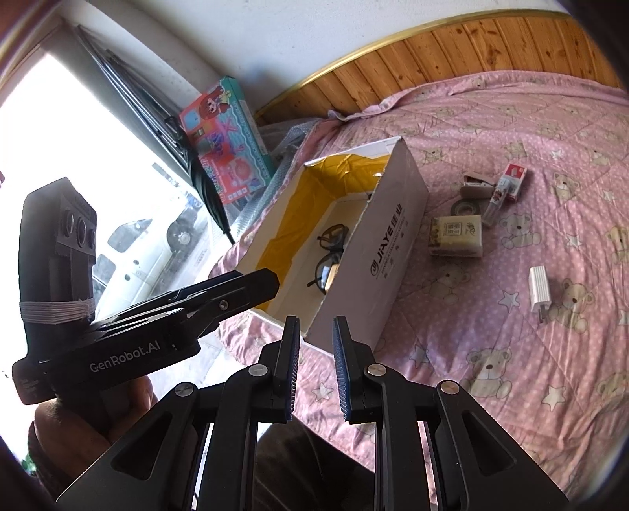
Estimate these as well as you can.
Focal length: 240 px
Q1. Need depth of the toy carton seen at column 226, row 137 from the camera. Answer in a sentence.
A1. The toy carton seen at column 226, row 137 has a depth from the camera of 0.81 metres.

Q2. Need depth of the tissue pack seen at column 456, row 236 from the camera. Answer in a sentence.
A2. The tissue pack seen at column 456, row 236 has a depth from the camera of 0.27 metres.

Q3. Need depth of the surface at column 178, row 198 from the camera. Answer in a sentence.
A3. The surface at column 178, row 198 has a depth from the camera of 3.75 metres.

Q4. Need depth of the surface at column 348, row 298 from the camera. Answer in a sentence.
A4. The surface at column 348, row 298 has a depth from the camera of 0.24 metres.

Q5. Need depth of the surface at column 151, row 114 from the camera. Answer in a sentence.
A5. The surface at column 151, row 114 has a depth from the camera of 0.82 metres.

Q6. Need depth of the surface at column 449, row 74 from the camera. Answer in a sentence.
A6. The surface at column 449, row 74 has a depth from the camera of 0.44 metres.

